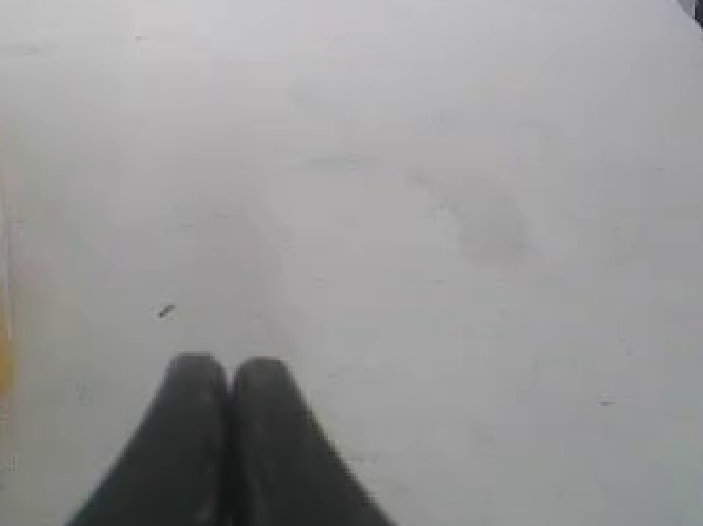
(1) please estimate depth for the point at 668,373
Give it in cm.
Solution: About 35.3 cm.
(2) please estimate depth for the point at 175,163
Give it in cm.
Solution: About 41.7 cm.
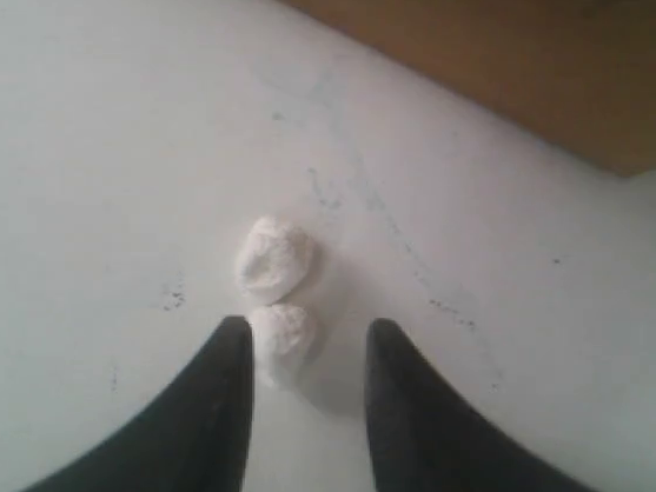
(3) please estimate depth for the point at 59,324
Give it in cm.
Solution: About 15.6 cm.
(4) please estimate depth for the point at 38,443
Give it in cm.
Solution: About 15.6 cm.
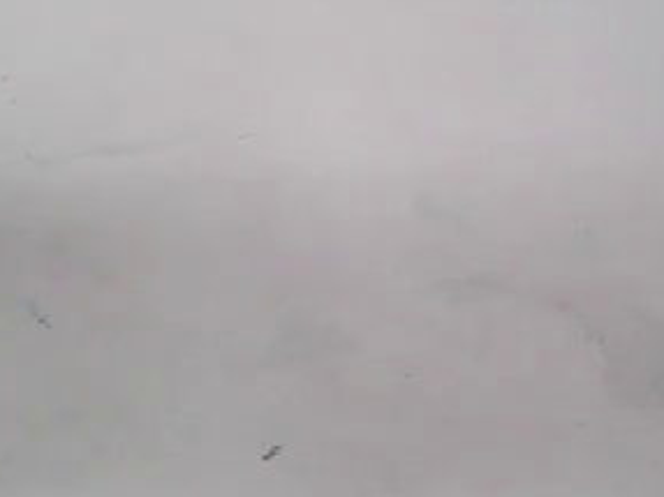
(5) please estimate depth for the point at 417,151
Give it in cm.
Solution: About 48.8 cm.
(6) please estimate depth for the point at 246,297
Give it in cm.
Solution: About 40.5 cm.
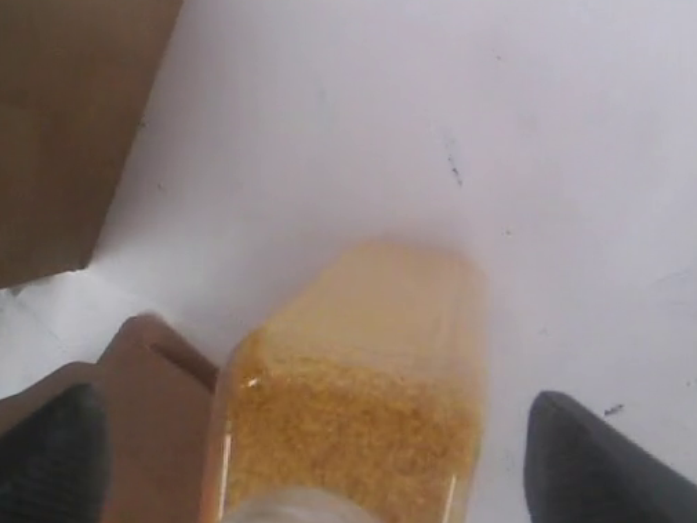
(7) please estimate depth for the point at 534,465
Give it in cm.
Solution: About 11.7 cm.
(8) please estimate depth for the point at 21,334
Give it in cm.
Solution: About 29.1 cm.
